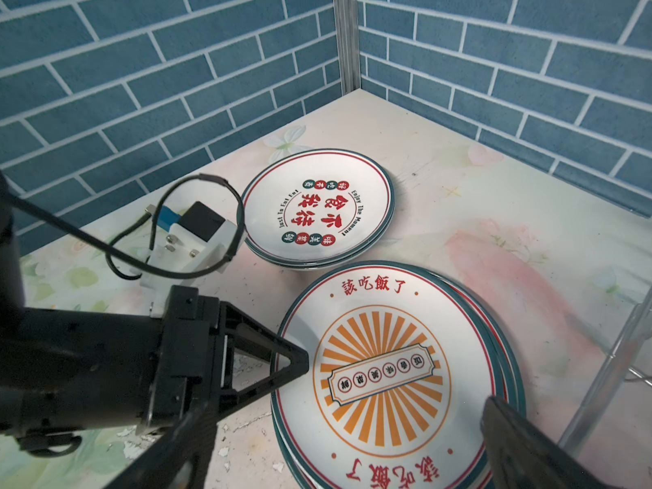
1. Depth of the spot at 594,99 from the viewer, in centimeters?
31.2
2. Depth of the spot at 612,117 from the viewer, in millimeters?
306
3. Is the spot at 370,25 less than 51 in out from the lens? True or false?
True
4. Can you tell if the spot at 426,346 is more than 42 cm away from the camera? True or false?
False
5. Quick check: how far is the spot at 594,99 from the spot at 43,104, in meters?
0.687
